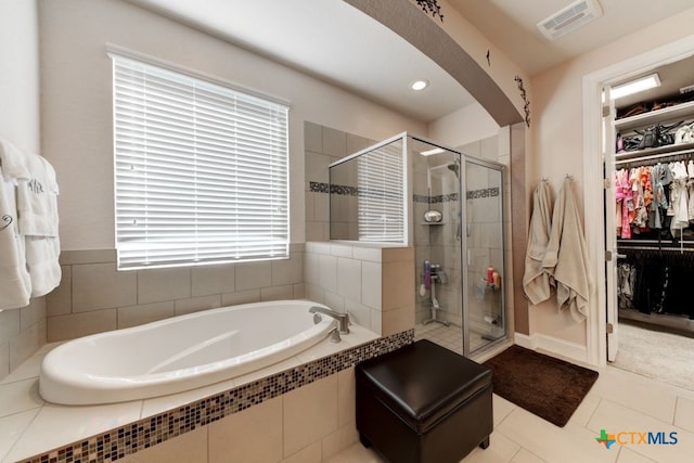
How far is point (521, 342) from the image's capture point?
2357mm

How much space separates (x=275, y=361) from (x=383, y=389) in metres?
0.51

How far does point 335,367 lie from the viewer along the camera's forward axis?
4.14 feet

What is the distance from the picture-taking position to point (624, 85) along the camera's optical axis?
2.07m

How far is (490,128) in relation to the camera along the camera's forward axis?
260cm

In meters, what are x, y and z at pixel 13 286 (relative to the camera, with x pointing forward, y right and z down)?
(0.82, -1.08, 0.18)

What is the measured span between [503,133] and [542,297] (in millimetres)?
1542

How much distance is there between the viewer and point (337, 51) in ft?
6.42

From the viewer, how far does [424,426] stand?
101 cm

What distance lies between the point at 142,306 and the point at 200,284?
13.1 inches

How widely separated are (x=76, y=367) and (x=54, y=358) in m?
0.11

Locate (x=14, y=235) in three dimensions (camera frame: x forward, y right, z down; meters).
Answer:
(0.83, -1.10, 0.01)

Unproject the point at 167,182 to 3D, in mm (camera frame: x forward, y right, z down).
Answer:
(1680, -1196, -325)

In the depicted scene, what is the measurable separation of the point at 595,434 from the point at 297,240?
2228mm

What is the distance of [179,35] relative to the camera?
5.64 ft

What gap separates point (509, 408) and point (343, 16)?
2.71 m

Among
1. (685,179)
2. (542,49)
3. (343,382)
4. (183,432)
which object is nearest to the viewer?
(183,432)

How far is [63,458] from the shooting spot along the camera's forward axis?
723 mm

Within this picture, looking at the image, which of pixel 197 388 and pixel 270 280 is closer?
pixel 197 388

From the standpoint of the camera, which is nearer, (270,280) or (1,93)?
(1,93)

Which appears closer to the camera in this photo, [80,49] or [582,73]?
[80,49]

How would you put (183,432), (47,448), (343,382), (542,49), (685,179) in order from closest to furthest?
(47,448)
(183,432)
(343,382)
(542,49)
(685,179)

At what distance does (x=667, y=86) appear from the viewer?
2404 mm
